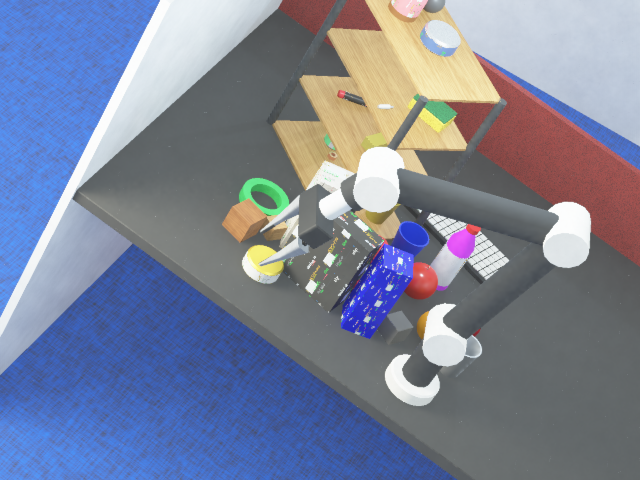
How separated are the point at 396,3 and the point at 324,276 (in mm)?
610

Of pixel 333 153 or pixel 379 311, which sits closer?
pixel 379 311

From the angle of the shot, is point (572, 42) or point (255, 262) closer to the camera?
point (255, 262)

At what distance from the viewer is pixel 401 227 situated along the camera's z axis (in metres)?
4.22

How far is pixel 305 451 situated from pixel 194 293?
54.2 centimetres

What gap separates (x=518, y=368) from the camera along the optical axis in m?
4.17

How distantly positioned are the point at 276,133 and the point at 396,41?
1.569ft

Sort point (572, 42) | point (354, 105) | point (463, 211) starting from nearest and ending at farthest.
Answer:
point (463, 211) < point (354, 105) < point (572, 42)

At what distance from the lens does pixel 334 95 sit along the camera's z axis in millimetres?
4290

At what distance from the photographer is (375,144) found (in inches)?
164.74

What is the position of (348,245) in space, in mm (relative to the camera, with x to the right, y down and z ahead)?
(59, 11, 3917)

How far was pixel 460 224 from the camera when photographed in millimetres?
4405

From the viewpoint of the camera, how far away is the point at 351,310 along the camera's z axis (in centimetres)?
397.7

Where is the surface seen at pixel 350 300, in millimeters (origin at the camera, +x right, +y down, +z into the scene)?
(65, 129, 4012)

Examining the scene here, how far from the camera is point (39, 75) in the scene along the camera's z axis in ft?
17.58

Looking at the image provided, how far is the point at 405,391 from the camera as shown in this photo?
3.91 m

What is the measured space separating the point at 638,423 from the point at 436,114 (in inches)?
32.95

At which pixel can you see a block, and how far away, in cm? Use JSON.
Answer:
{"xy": [244, 220], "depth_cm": 401.7}
